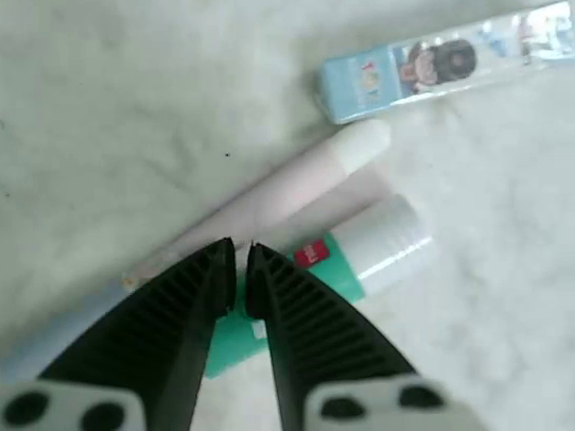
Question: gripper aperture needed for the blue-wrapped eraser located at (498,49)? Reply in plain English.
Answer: The width across the blue-wrapped eraser located at (498,49) works out to 1.6 cm.

